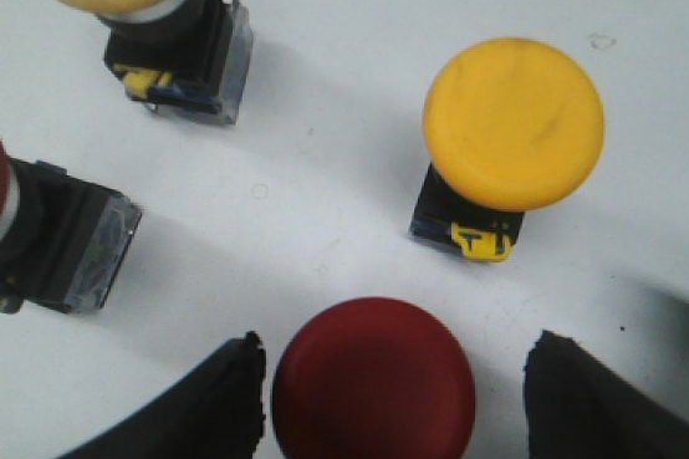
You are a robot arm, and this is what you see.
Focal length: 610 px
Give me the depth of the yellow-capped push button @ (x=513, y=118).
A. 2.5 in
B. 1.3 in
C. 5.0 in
C
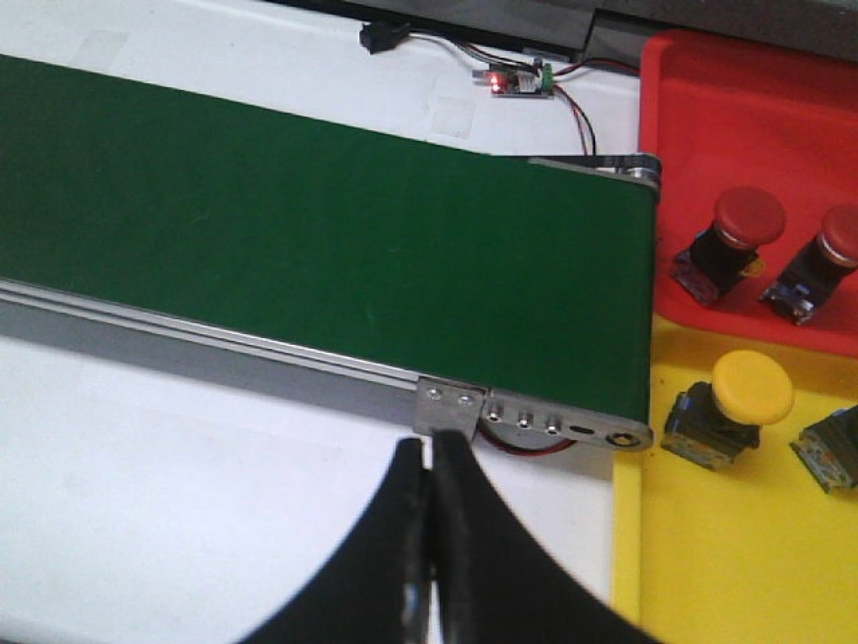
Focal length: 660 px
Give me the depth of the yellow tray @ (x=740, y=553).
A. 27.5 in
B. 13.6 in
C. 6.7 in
B
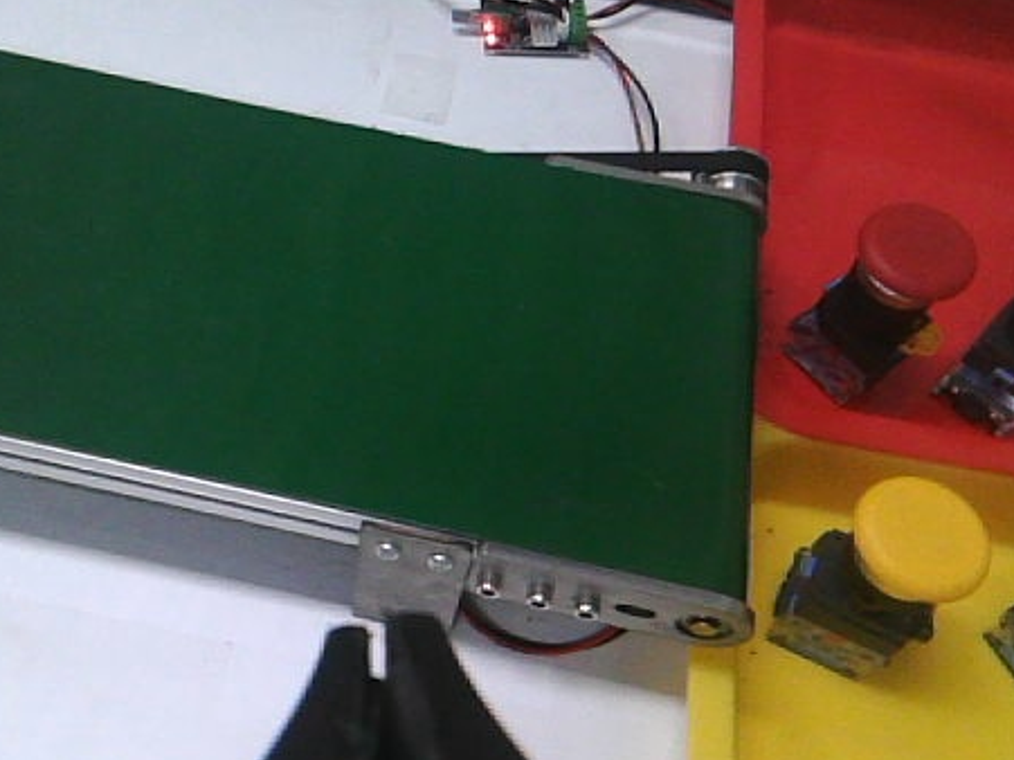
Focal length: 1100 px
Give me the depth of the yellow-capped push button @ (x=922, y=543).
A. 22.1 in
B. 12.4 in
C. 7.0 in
B
